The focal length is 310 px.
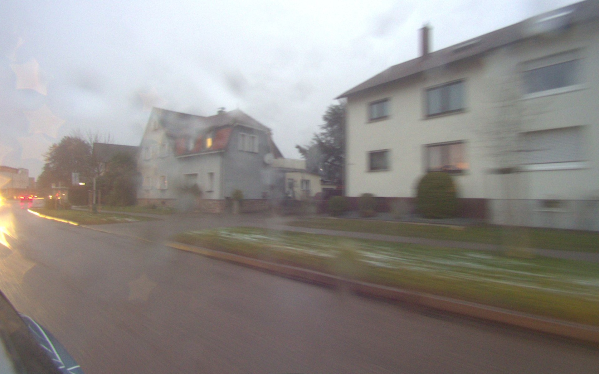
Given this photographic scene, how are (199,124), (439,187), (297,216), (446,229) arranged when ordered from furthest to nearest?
(199,124), (297,216), (439,187), (446,229)

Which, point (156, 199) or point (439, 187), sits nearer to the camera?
point (439, 187)

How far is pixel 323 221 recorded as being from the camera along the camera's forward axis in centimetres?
1490

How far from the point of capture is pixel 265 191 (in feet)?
86.2

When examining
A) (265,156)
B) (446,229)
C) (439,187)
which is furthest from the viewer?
(265,156)

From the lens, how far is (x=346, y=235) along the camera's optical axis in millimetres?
10950

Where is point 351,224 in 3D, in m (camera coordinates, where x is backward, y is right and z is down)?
(-13.84, 2.52, 1.65)

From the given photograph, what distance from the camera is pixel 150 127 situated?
30428 mm

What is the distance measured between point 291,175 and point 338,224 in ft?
72.1

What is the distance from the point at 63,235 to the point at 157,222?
5299 mm

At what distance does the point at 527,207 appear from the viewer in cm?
1209

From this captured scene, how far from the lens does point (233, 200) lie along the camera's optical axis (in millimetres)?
22595

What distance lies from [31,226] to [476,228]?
20.2 m

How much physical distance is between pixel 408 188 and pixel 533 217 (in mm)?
5338

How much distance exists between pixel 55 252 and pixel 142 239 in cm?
273

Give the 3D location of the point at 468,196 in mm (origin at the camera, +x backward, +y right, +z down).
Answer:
(-13780, 7697, 467)

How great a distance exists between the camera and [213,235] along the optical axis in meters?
9.77

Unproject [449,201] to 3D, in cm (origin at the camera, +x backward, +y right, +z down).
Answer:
(-1264, 629, 60)

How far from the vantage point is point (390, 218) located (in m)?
13.9

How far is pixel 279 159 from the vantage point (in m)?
29.2

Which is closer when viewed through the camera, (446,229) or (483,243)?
(483,243)

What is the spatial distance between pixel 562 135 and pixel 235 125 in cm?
1883
